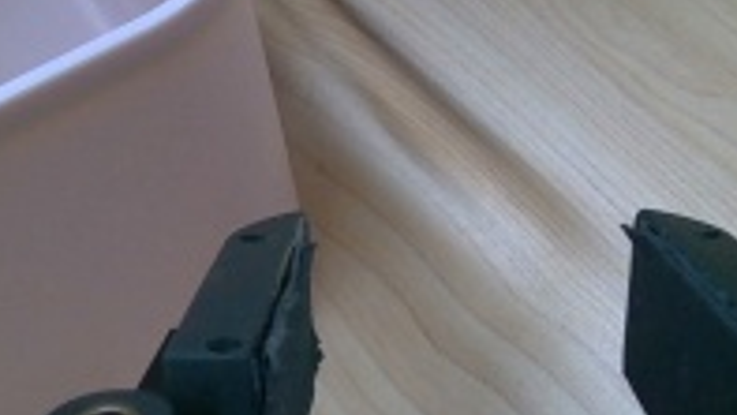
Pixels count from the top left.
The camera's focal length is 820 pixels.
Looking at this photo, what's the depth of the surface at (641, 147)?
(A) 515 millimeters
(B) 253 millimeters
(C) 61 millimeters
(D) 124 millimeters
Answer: B
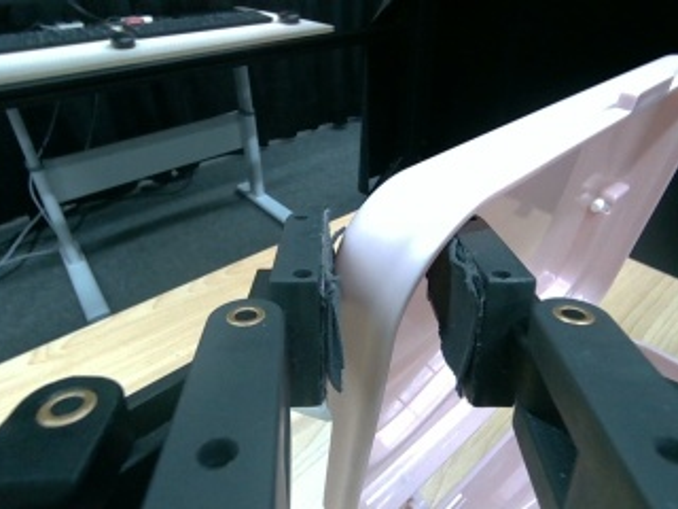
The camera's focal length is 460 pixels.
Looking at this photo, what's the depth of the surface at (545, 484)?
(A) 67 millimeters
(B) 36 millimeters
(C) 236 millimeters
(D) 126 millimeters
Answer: A
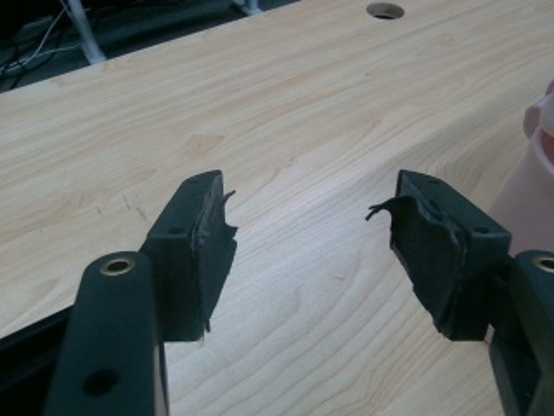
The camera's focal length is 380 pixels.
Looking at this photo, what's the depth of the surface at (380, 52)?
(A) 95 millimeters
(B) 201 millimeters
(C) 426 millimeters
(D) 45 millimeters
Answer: C
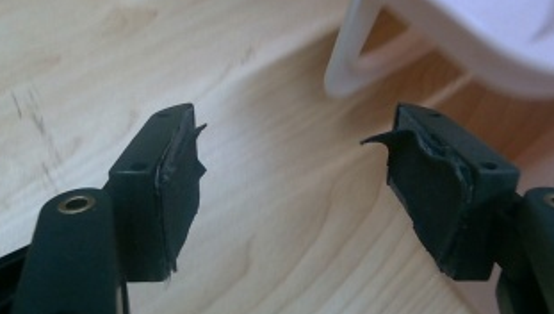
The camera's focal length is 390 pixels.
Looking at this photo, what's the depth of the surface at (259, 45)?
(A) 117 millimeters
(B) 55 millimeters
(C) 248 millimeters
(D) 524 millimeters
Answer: C
